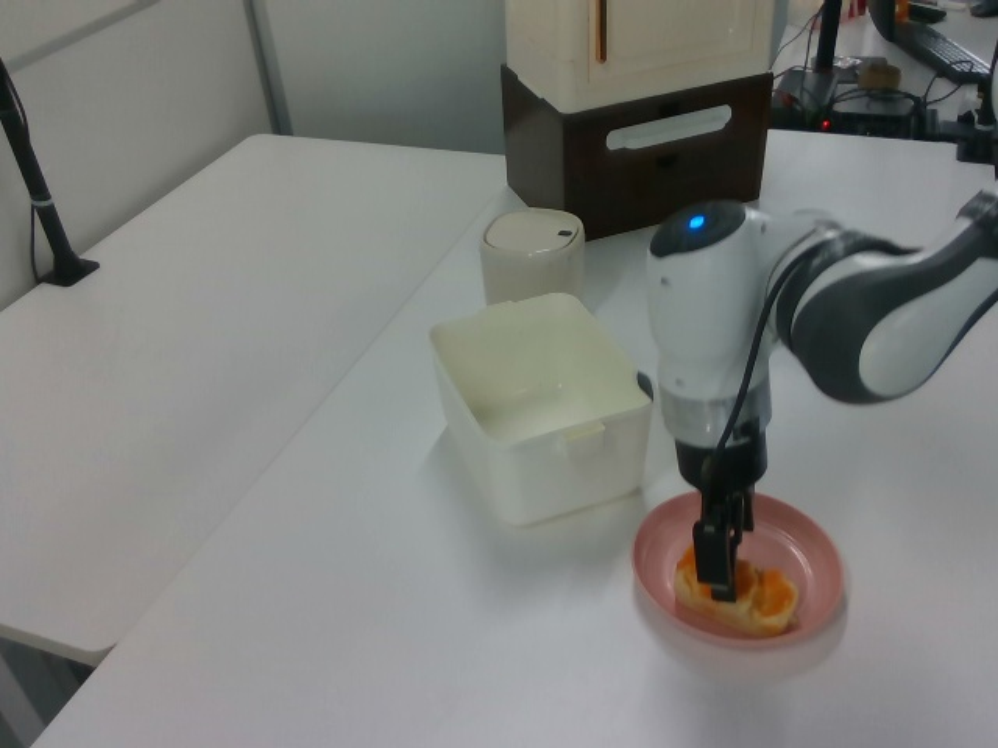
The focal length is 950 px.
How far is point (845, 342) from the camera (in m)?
0.628
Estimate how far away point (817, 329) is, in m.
0.642
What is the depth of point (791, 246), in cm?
70.0
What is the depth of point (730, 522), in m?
0.805
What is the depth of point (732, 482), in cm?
77.8
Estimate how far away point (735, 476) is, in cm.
77.3
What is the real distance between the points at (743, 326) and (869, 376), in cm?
9.9
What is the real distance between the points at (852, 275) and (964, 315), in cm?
7.7
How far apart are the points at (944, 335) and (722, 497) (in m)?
0.230
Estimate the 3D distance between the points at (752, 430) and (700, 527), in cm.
9.8
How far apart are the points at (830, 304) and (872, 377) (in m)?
0.056
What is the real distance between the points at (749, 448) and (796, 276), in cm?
15.3
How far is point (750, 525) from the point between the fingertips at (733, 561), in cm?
4.4
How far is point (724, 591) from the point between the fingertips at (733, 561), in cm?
6.0
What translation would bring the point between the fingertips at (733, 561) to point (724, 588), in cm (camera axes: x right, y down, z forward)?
-2.2, 1.2, -5.6
